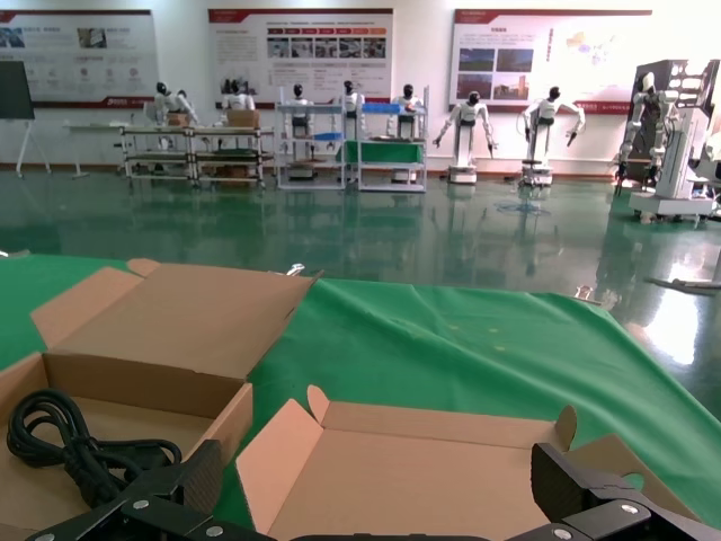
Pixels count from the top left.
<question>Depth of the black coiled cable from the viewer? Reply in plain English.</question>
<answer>The black coiled cable lies at roughly 332 mm from the camera.</answer>
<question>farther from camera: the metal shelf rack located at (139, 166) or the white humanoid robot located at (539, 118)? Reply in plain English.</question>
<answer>Comparing how far the metal shelf rack located at (139, 166) and the white humanoid robot located at (539, 118) are from the camera, the farther is the metal shelf rack.</answer>
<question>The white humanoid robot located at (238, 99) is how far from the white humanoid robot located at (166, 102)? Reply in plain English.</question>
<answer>The actual distance between the white humanoid robot located at (166, 102) and the white humanoid robot located at (238, 99) is close to 869 mm.</answer>
